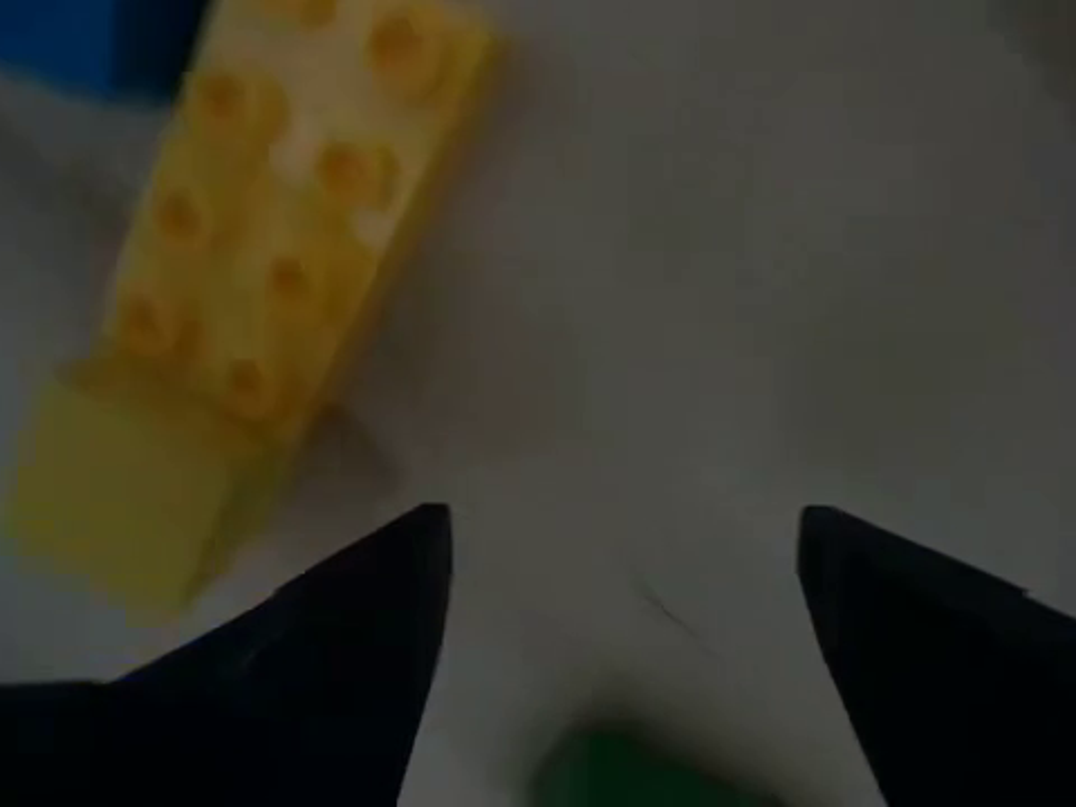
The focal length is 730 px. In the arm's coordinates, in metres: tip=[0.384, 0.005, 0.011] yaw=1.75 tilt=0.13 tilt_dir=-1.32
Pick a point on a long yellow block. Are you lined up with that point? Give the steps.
Long yellow block: pixel (245, 270)
Spot straight below the gripper: (637, 482)
Error right in the picture ≈ -0.052 m
Error up in the picture ≈ 0.039 m
Picture right, in the arm's axes = (cos(yaw), sin(yaw)) = (cos(1.75), sin(1.75)) = (-0.178, 0.984)
Picture up, in the arm's axes = (-sin(yaw), cos(yaw)) = (-0.984, -0.178)
Move = error right · picture right + error up · picture up = -0.052 · (-0.178, 0.984) + 0.039 · (-0.984, -0.178) = (-0.029, -0.058) m
Goal = tip + move = (0.384, 0.005) + (-0.029, -0.058) = (0.355, -0.053) m
Length of the move = √((-0.029)² + (-0.058)²) = 0.065 m
Lined up (within 0.02 m)? 0.065 ≥ 0.02, so no
